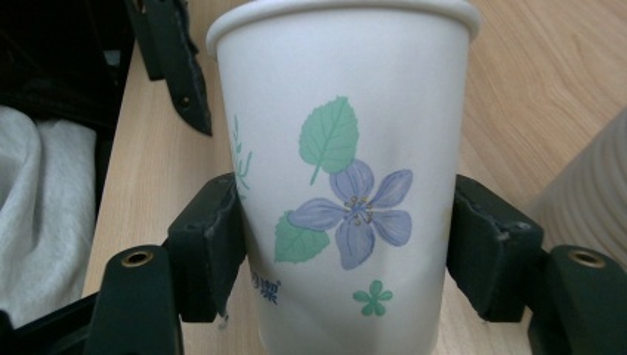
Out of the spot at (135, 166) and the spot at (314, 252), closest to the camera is the spot at (314, 252).
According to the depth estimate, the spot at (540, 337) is 62 millimetres from the camera.
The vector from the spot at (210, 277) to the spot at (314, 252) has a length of 22 millimetres.
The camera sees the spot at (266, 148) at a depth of 68 millimetres.
